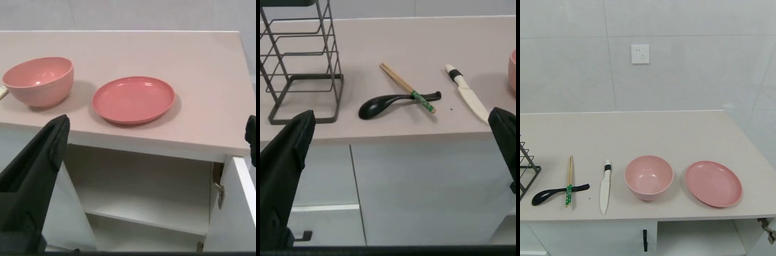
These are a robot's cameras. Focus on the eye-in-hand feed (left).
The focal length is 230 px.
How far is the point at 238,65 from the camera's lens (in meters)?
0.575

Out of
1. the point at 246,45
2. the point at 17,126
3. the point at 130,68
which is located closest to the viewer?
the point at 17,126

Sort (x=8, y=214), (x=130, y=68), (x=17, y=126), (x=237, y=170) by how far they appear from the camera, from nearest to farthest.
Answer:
(x=8, y=214), (x=237, y=170), (x=17, y=126), (x=130, y=68)

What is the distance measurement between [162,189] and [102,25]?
65.7cm

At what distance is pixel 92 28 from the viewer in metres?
0.936

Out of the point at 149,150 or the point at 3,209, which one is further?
the point at 149,150

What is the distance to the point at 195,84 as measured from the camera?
531 mm

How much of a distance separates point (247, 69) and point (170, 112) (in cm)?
25.6

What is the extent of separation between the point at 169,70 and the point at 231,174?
0.315 m

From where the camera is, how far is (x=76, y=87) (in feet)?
1.889

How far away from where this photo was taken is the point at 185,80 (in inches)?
21.54

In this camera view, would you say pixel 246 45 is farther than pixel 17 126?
Yes

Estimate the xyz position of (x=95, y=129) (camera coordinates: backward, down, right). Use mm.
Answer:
(-443, 4, -61)

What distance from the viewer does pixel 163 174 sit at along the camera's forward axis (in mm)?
783

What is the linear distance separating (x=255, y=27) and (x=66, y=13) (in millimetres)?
704

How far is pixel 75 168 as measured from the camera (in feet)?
2.790

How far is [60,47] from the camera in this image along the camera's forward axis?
31.69 inches

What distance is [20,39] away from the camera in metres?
0.933

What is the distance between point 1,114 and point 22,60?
301mm

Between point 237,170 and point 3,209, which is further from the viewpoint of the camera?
point 237,170

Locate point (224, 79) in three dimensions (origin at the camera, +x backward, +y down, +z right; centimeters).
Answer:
(-52.9, -11.1, 22.4)

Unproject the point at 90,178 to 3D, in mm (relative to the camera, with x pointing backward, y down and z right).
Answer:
(-812, 174, -128)

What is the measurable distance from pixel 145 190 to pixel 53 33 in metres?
0.707
